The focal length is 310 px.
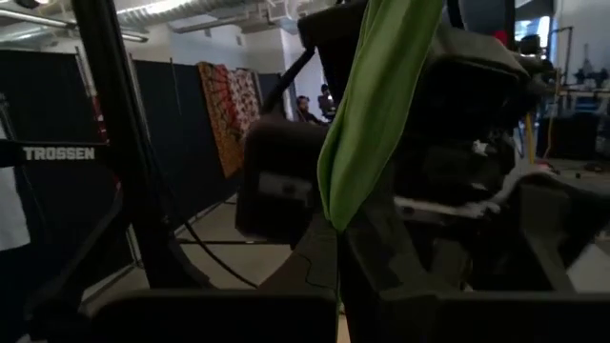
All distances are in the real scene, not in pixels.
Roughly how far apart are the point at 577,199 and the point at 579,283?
227.8 centimetres

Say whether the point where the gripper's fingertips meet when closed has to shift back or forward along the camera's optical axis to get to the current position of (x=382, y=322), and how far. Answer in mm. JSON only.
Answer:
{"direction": "back", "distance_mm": 48}

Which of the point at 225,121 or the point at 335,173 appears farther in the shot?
the point at 225,121

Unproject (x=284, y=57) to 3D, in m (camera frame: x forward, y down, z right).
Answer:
(5.351, -1.996, -0.397)

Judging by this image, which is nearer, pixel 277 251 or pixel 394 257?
pixel 394 257

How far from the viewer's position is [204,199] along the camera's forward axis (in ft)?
11.92

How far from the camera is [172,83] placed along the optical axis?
10.647 ft

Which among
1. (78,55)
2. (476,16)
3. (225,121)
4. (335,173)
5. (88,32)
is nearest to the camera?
(335,173)

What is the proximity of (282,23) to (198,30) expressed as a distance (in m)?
1.33

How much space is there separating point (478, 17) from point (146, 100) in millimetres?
2955

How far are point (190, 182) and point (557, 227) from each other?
11.760 ft

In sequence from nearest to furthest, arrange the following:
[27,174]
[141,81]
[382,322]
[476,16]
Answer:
[382,322] < [476,16] < [27,174] < [141,81]

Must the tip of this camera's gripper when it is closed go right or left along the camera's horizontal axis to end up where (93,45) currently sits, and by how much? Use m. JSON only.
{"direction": "left", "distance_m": 0.254}

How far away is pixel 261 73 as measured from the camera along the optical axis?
5.30 m

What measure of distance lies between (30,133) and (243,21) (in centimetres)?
382.8

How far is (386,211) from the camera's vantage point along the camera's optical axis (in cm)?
11.3

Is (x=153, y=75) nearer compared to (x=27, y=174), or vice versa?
(x=27, y=174)

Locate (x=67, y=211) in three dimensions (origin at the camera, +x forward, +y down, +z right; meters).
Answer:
(2.107, 0.262, -1.652)

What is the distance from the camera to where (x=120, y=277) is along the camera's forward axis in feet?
8.10

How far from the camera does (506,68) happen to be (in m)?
0.14

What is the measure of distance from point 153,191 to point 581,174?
14.302ft

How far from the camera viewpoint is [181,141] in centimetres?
333.3

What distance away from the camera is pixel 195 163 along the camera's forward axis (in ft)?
11.57

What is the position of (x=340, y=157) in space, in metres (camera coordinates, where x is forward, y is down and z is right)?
(0.096, -0.005, 0.010)

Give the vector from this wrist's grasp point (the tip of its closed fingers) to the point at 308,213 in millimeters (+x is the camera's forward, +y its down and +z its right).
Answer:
(40, 1, -10)

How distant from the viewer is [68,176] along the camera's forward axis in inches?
83.02

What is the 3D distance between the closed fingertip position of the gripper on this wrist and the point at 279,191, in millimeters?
47
